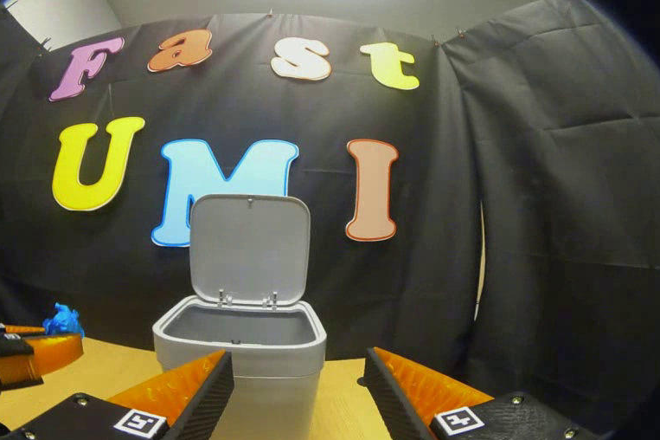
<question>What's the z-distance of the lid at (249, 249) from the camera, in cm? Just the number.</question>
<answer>42.9</answer>
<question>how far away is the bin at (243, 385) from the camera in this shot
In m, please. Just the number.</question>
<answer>0.247</answer>
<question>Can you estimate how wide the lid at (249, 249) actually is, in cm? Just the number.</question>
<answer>19.3</answer>
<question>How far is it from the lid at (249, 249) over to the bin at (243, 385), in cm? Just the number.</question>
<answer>24.1</answer>
